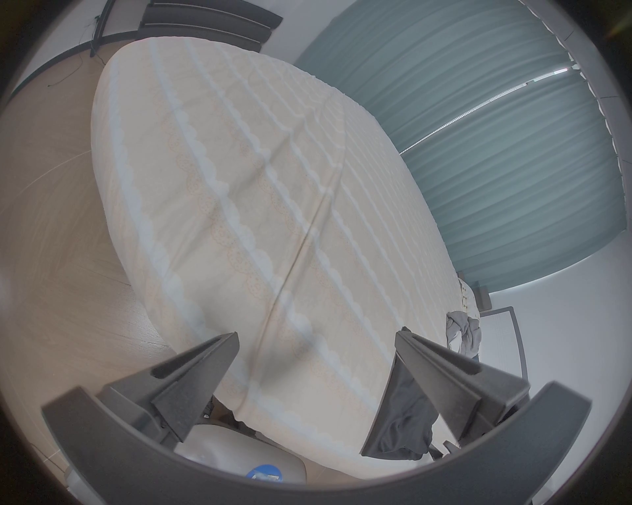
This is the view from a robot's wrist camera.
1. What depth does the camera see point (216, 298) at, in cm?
12.1cm
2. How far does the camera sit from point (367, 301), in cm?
24.3cm
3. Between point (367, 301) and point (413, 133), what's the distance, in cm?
166.0cm
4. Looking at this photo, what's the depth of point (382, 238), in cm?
34.5cm
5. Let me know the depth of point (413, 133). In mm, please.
1183mm
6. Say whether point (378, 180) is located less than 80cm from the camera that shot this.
yep
